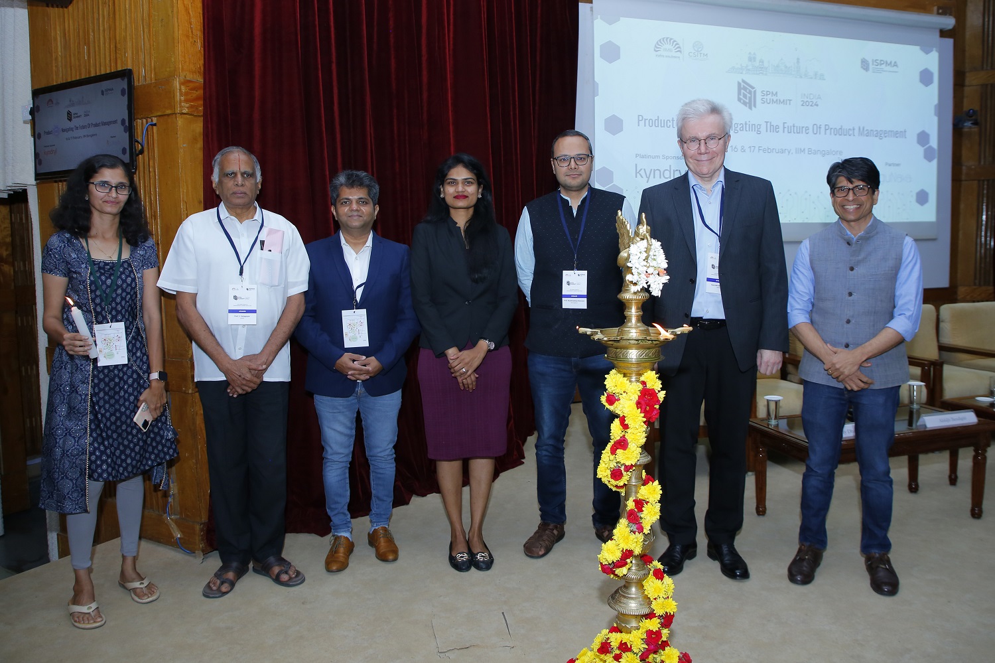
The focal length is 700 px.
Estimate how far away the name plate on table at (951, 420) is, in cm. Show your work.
Opposite edges: (917, 422), (976, 416)
True size ≈ 29.2 cm
Size in the image = √((976 − 917)² + (422 − 416)²) = 59 px
Distance from the camera = focal length × true size ÷ size in the image = 700 × 29.2 ÷ 59 = 346.4 cm
